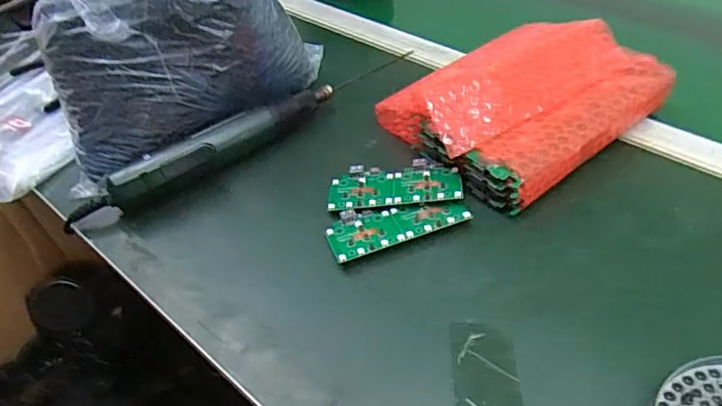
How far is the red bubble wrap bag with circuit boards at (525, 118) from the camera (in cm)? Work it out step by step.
Endpoints: (374, 110), (674, 73)
Physical size ~ 28.3 cm
Size in pixels = sqrt((674 - 374)**2 + (110 - 73)**2) = 302 px
Focal length ~ 530 px
Depth = focal length * physical size / size in pixels = 530 * 28.3 / 302 = 49.7 cm
